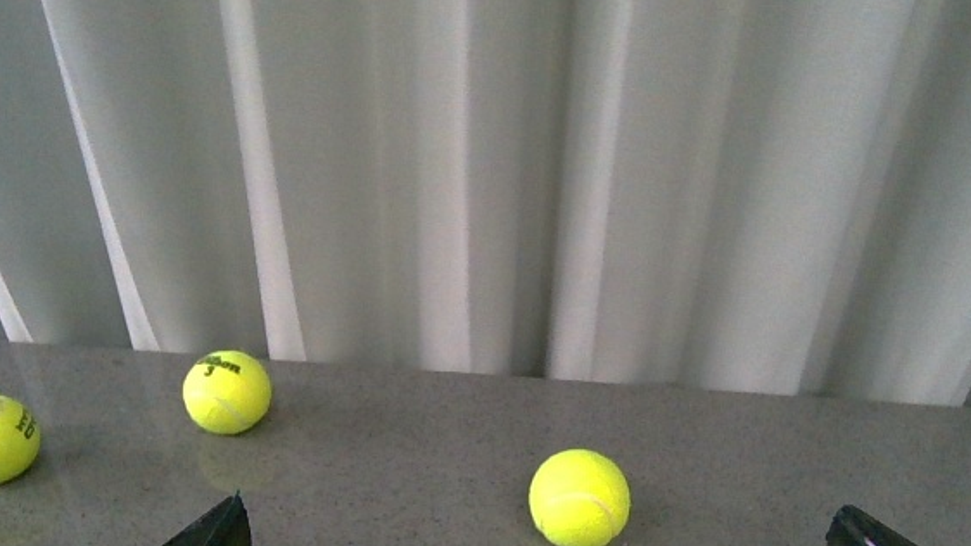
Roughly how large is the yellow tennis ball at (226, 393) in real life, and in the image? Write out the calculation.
Real size ~ 6.7 cm
Edges: (184, 393), (270, 393)
Apparent size = 270 - 184 = 86 px
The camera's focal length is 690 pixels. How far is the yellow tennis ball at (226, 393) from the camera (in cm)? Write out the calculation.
Distance = focal length * real size / apparent size = 690 * 6.7 / 86 = 53.8 cm
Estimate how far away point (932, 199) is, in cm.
58.2
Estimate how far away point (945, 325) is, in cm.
61.3
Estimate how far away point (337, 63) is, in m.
0.556
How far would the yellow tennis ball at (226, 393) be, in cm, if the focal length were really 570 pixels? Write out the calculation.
Distance = focal length * real size / apparent size = 570 * 6.7 / 86 = 44.4 cm
